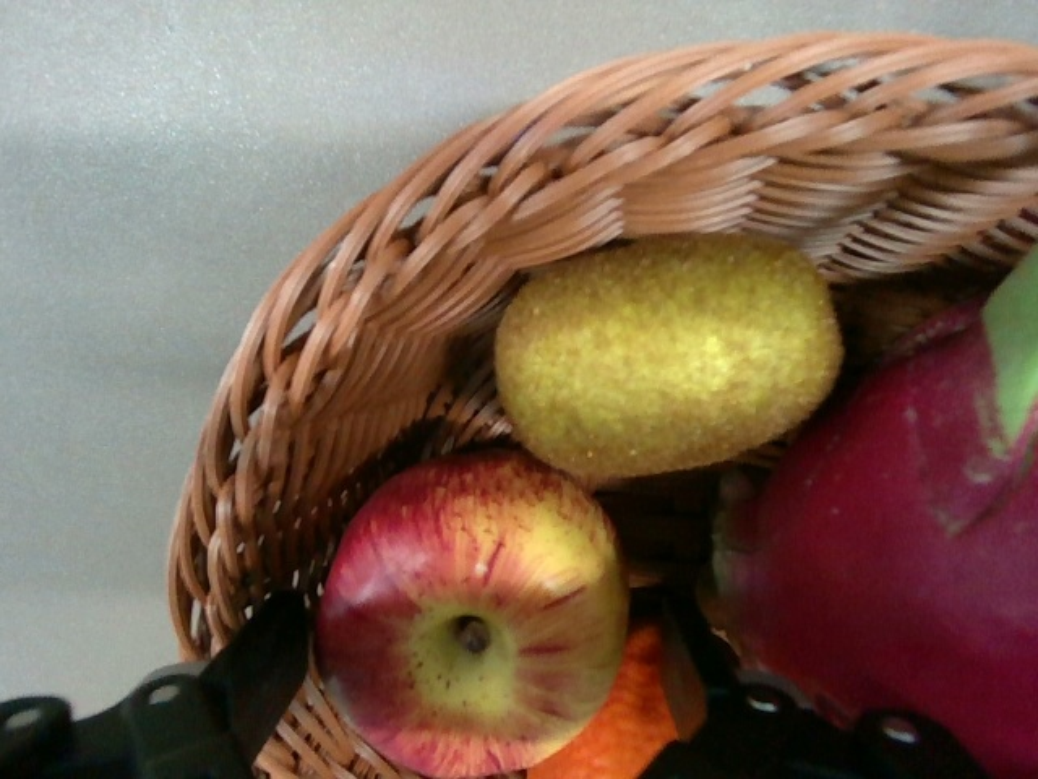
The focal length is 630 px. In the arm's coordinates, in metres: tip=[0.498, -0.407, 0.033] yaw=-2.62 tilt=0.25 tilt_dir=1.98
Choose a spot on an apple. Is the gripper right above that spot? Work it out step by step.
Apple: pixel (472, 635)
Going straight down, the gripper lands at: (484, 634)
Gap right in the image ~ 0.001 m
Gap up in the image ~ 0.024 m
Image right, in the arm's axes = (cos(yaw), sin(yaw)) = (cos(-2.62), sin(-2.62)) = (-0.867, -0.498)
Image up, in the arm's axes = (-sin(yaw), cos(yaw)) = (0.498, -0.867)
Move = gap right * image right + gap up * image up = 0.001 * (-0.867, -0.498) + 0.024 * (0.498, -0.867) = (0.011, -0.021) m
Target = tip + move = (0.498, -0.407) + (0.011, -0.021) = (0.509, -0.428) m
Length of the move = sqrt(0.011**2 + (-0.021)**2) = 0.024 m
Lined up (within 0.02 m)? 0.024 >= 0.02, so no
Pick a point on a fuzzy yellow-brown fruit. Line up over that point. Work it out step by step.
Fuzzy yellow-brown fruit: pixel (665, 348)
Going straight down, the gripper lands at: (484, 634)
Gap right in the image ~ 0.037 m
Gap up in the image ~ 0.085 m
Image right, in the arm's axes = (cos(yaw), sin(yaw)) = (cos(-2.62), sin(-2.62)) = (-0.867, -0.498)
Image up, in the arm's axes = (-sin(yaw), cos(yaw)) = (0.498, -0.867)
Move = gap right * image right + gap up * image up = 0.037 * (-0.867, -0.498) + 0.085 * (0.498, -0.867) = (0.010, -0.092) m
Target = tip + move = (0.498, -0.407) + (0.010, -0.092) = (0.508, -0.499) m
Length of the move = sqrt(0.010**2 + (-0.092)**2) = 0.093 m
Lined up already (within 0.02 m)? 0.093 >= 0.02, so no
